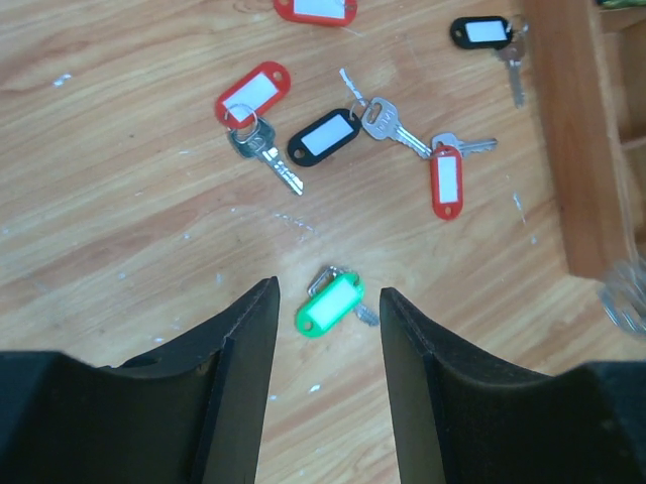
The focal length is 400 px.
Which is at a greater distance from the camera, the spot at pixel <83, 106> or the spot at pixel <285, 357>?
The spot at pixel <285, 357>.
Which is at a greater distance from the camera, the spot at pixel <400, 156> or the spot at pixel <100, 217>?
The spot at pixel <400, 156>.
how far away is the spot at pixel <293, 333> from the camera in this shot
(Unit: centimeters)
23.8 cm.
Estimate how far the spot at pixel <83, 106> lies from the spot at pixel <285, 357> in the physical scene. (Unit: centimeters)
17.5 cm.
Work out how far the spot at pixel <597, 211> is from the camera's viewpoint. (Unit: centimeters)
26.4 cm.
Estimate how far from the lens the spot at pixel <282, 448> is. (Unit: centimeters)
24.0 cm.
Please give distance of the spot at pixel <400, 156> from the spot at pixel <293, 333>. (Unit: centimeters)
13.0 cm.
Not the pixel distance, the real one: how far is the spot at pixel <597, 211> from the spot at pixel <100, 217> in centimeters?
30.7 cm.
